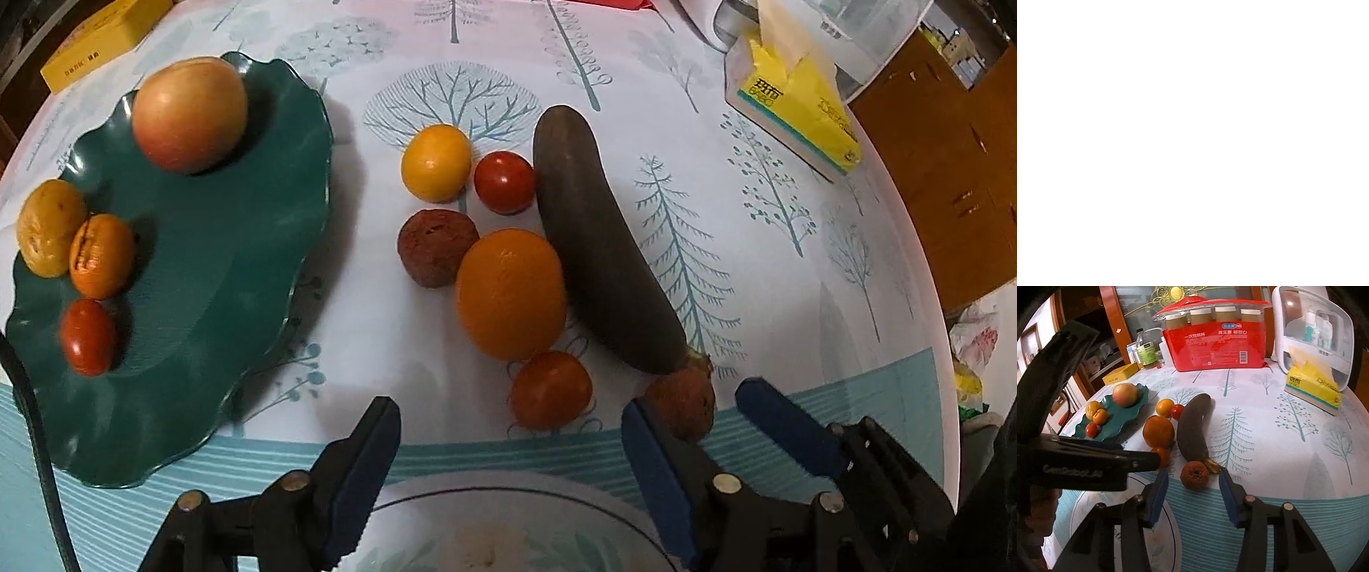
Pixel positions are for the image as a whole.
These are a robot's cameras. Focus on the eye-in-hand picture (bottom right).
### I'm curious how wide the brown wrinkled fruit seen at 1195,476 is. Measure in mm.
30

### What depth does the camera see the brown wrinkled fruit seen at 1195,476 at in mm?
131

